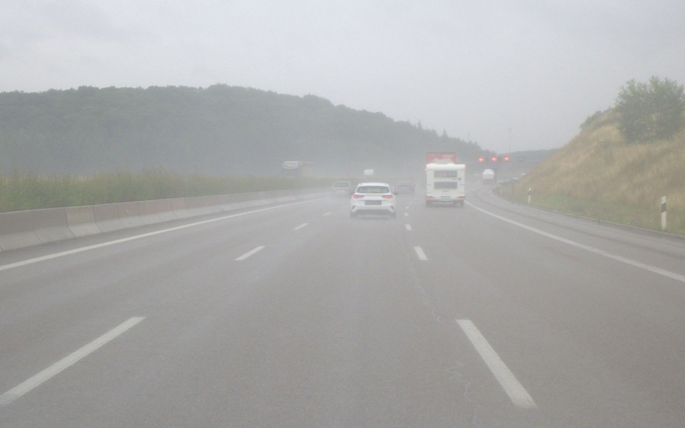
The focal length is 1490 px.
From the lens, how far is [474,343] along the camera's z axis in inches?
545

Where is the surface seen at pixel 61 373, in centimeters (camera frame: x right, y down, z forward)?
(-219, 124, 1165)

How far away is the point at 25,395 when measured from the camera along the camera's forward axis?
414 inches

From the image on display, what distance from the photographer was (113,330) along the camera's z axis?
15.0m

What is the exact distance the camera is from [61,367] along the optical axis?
12.0m

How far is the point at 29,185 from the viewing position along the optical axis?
115 ft

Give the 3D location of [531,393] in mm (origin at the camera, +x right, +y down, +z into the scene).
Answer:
(1354, 1271, 10637)

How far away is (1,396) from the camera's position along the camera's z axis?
10507mm

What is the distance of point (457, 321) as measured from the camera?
1605 centimetres

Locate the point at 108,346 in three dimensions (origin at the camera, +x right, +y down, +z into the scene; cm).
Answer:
(-208, 117, 1332)

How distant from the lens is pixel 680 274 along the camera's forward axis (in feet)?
79.1

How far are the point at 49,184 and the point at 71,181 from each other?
7.02 ft

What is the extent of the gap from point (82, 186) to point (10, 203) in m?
9.08

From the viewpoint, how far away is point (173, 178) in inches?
2217
